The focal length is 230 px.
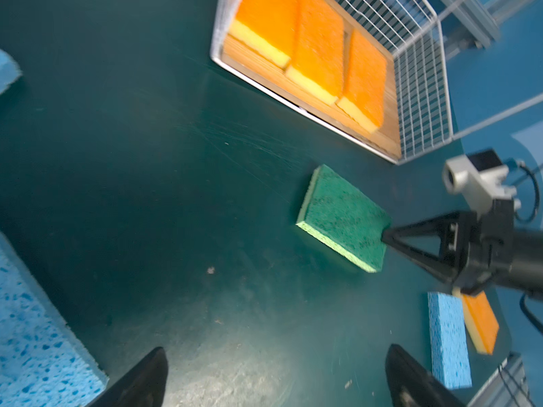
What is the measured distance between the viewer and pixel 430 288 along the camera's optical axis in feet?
1.117

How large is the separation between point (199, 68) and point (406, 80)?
33.2 cm

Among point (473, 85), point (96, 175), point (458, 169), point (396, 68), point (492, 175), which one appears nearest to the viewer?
point (96, 175)

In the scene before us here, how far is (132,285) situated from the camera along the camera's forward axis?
156mm

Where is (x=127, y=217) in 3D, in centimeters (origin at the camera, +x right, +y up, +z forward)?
(-10.1, -1.0, 16.3)

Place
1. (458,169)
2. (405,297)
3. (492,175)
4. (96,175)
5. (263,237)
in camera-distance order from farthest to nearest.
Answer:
(405,297) > (458,169) > (492,175) > (263,237) > (96,175)

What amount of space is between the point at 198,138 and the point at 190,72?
5.8 cm

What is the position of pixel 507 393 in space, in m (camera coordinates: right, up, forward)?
(0.448, -0.336, 0.402)

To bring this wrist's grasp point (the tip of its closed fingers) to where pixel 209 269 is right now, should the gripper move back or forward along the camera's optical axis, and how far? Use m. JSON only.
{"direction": "forward", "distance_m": 0.091}

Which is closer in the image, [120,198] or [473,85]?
[120,198]

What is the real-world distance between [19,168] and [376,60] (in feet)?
1.251

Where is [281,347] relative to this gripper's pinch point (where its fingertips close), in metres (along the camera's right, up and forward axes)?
(0.006, -0.067, 0.107)

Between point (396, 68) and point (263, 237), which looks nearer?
point (263, 237)

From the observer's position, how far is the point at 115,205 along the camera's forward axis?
16.1cm

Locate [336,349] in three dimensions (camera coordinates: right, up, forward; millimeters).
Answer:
(68, -143, 230)

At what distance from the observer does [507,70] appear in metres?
0.487

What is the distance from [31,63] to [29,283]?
0.427 feet

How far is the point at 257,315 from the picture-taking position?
195 millimetres

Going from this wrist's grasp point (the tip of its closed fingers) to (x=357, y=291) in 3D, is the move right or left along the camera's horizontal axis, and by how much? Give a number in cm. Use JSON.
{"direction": "right", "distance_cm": 9.9}

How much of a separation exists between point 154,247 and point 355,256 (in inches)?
7.69

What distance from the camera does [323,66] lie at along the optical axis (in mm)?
254

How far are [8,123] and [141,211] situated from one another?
3.35 inches

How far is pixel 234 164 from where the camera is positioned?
0.213 m

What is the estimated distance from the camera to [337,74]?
265mm

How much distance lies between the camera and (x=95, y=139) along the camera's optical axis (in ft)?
0.536

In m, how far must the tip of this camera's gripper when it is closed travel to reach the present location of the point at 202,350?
0.105

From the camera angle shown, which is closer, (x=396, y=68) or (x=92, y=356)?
(x=92, y=356)
